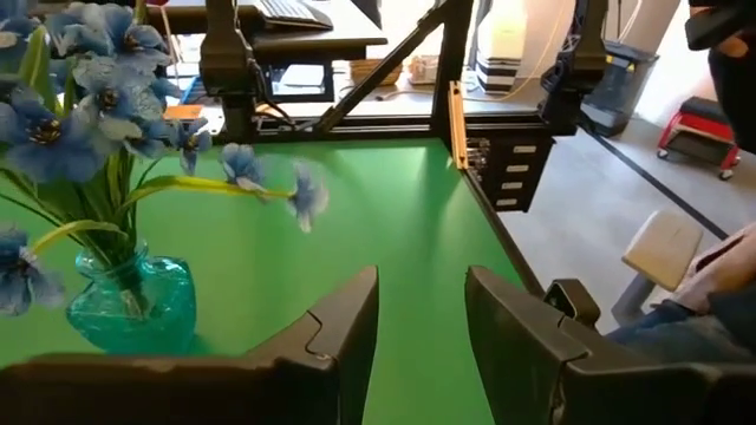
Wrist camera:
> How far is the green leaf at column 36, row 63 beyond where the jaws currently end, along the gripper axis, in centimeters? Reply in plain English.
Measured along the approach axis, the fingertips are short of the green leaf at column 36, row 63 by 9.3 cm.
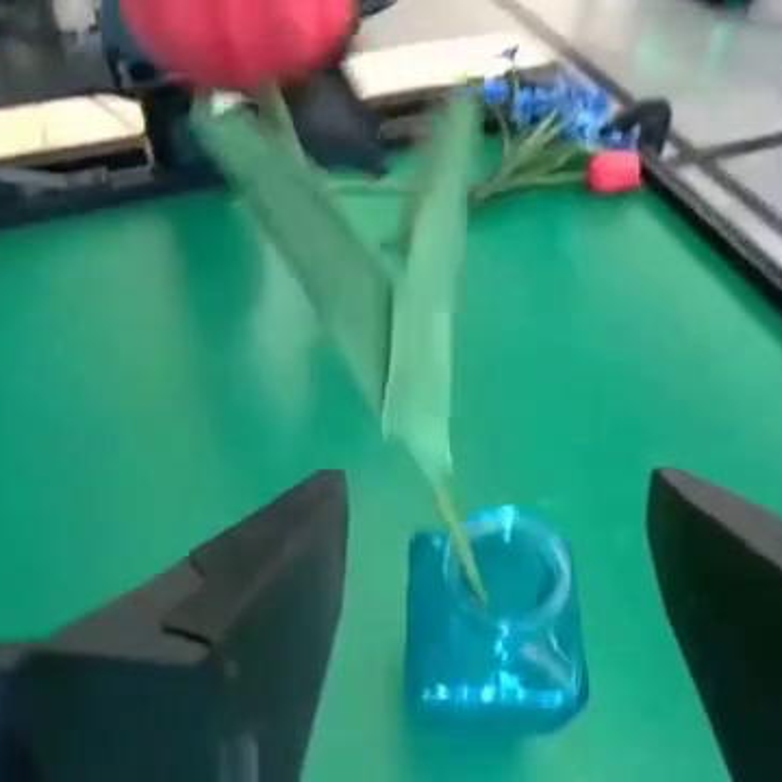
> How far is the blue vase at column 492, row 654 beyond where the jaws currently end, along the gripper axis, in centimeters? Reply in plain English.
Measured along the approach axis, the fingertips are short of the blue vase at column 492, row 654 by 10.6 cm.
